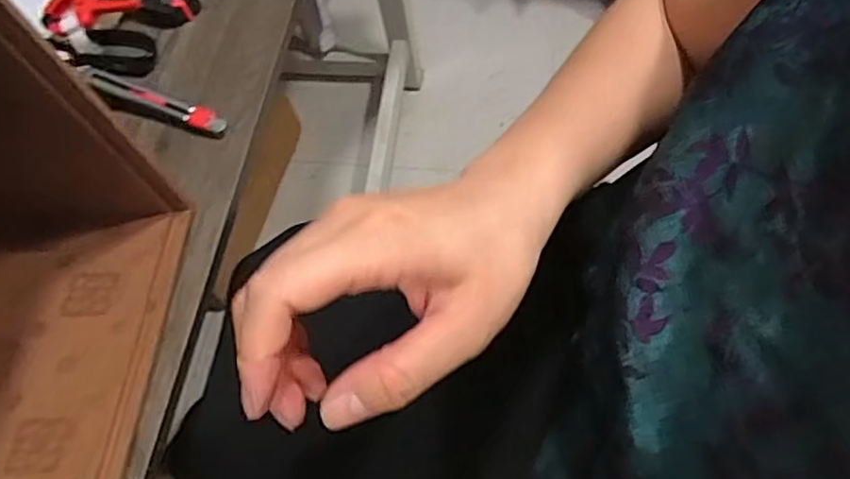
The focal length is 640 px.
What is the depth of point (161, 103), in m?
0.50
